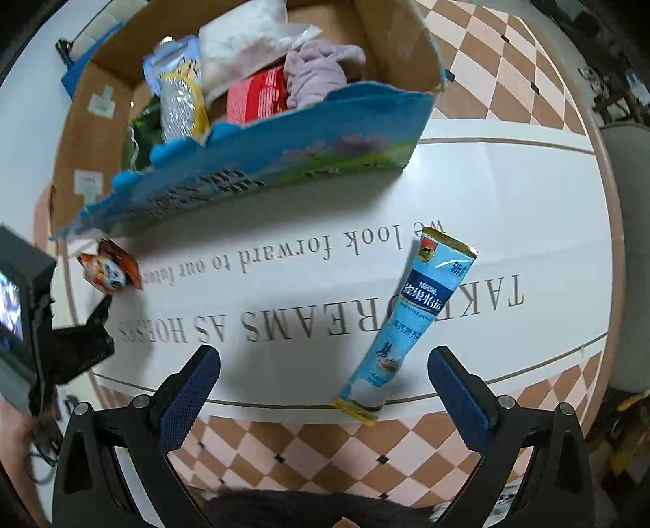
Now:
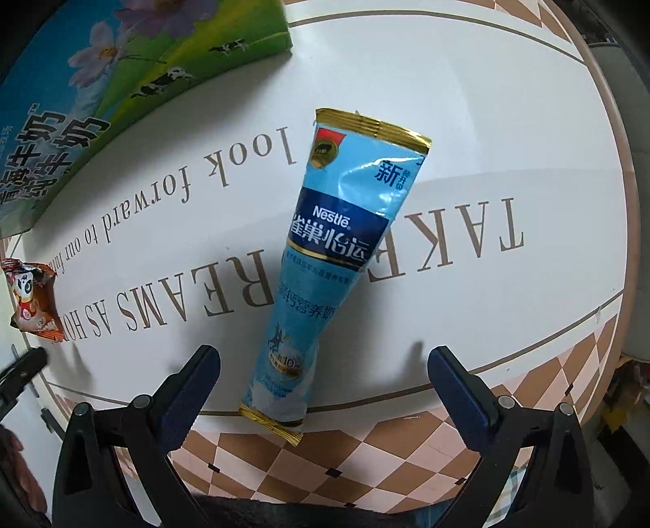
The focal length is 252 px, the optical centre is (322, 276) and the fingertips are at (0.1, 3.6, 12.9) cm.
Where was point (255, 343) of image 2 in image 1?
[361, 354]
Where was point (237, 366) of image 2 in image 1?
[341, 370]
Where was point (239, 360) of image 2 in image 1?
[345, 365]
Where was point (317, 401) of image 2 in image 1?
[392, 395]
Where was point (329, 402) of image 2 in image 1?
[399, 396]
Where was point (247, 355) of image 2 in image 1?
[353, 362]
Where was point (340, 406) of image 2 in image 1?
[404, 400]
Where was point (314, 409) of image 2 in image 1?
[389, 402]
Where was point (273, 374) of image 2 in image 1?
[378, 371]
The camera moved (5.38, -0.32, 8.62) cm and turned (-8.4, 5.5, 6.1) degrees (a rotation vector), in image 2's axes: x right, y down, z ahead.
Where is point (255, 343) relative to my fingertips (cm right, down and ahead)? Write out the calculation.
In image 1: (361, 354)
Lens distortion: small
Corrected for the turn = (361, 354) rotated by (8.4, -5.5, -6.1) degrees = (341, 311)
Shift in x = 341 - 255 = 86 px
Pixels from centre = 341 - 322 = 19 px
Depth = (focal length · move right - pixels from centre · move ahead) / shift = (252 · 5.38 - 19 · 8.62) / 86 = (1355.76 - 163.78) / 86 = 1191.98 / 86 = 13.9 cm
Right of the camera ≈ -3.9 cm
Down from the camera ≈ 4.0 cm
Offset = (right, down, depth) - fingertips = (-3.9, 4.0, 13.9) - (0.1, 3.6, 12.9) = (-4.0, 0.4, 1.0) cm
Is that point where the fingertips would close? maybe
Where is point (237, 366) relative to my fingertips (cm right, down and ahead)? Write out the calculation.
In image 1: (341, 370)
Lens distortion: too large to triangulate
Estimated depth ≈ 13.9 cm
Right of the camera ≈ -5.2 cm
Down from the camera ≈ 5.5 cm
Offset = (right, down, depth) - fingertips = (-5.2, 5.5, 13.9) - (0.1, 3.6, 12.9) = (-5.3, 1.9, 1.0) cm
Is that point where the fingertips would close? no
